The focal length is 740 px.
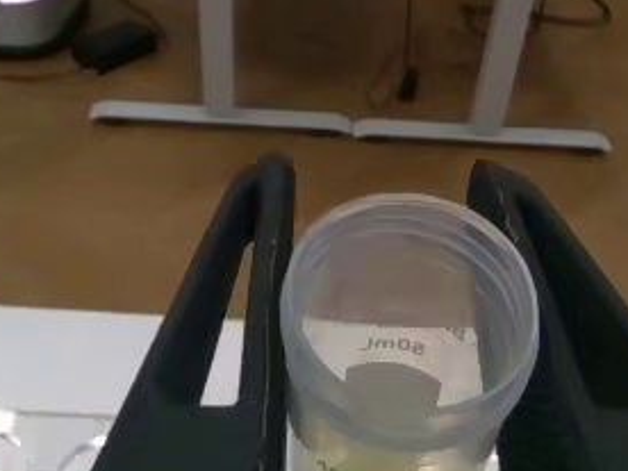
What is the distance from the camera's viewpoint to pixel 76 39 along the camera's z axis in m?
1.86

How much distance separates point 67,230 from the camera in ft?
4.62

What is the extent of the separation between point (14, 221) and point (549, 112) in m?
1.25

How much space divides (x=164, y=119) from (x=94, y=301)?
0.54 m

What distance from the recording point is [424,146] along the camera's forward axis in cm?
166.3

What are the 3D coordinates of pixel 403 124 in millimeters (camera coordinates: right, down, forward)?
(206, -256, 1686)

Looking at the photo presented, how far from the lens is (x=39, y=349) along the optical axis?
323 millimetres

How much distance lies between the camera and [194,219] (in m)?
1.45

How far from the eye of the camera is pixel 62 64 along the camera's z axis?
73.13 inches

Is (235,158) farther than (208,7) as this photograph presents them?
Yes

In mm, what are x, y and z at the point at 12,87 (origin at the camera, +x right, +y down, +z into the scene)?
(-726, -357, 1776)

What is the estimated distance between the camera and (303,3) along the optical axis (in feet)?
7.20

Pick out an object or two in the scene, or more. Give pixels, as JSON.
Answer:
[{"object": "tube", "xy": [412, 367]}]

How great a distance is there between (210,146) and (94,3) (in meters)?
0.80

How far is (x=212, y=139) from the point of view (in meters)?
1.65

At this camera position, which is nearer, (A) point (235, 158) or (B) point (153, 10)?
(A) point (235, 158)

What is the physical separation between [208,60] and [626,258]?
0.94m
